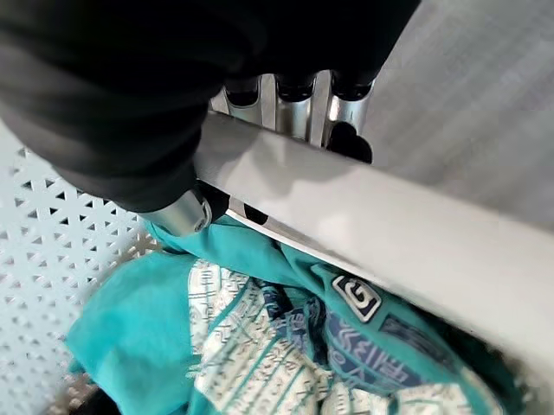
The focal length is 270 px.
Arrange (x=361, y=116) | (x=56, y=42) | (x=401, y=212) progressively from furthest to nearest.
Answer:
(x=361, y=116)
(x=401, y=212)
(x=56, y=42)

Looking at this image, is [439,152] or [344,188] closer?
[344,188]

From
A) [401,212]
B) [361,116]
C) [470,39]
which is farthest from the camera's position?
[470,39]

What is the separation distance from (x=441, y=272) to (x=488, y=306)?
15 mm

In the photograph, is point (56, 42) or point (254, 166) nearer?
point (56, 42)

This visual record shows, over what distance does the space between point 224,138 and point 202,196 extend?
2.6 centimetres

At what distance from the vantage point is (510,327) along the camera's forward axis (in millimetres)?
77

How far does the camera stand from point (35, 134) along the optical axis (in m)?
0.07

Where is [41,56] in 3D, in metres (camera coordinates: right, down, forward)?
(-0.043, -0.032, 0.053)

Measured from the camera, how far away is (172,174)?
0.08 m

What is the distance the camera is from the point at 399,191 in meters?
0.08

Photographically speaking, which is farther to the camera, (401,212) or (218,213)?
(218,213)

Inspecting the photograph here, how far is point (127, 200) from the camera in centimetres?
8.5

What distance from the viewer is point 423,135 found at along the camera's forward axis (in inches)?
22.82

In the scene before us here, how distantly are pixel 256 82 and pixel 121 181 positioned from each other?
0.06 m

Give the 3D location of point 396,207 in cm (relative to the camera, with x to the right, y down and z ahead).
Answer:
(3.9, -0.4, 8.0)

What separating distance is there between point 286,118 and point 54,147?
8.1cm

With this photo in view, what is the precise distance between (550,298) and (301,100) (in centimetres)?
9.6

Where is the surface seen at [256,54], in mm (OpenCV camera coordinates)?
(-2, -39, 64)

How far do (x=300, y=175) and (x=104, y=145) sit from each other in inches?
2.18

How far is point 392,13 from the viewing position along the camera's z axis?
0.222ft

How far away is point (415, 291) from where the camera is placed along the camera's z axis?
8.7 cm

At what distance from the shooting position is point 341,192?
85mm
